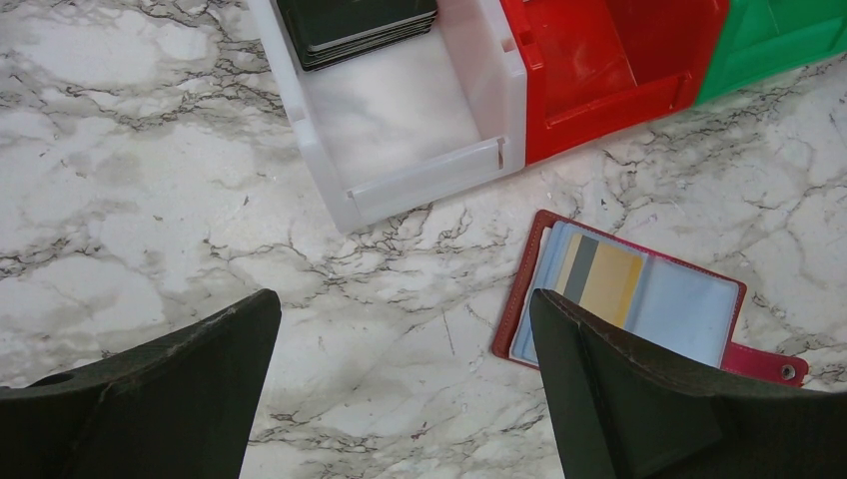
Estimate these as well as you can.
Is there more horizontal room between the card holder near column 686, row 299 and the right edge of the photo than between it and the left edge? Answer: no
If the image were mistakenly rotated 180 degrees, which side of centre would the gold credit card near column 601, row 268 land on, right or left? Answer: left
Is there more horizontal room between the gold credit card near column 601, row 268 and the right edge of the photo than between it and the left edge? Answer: no
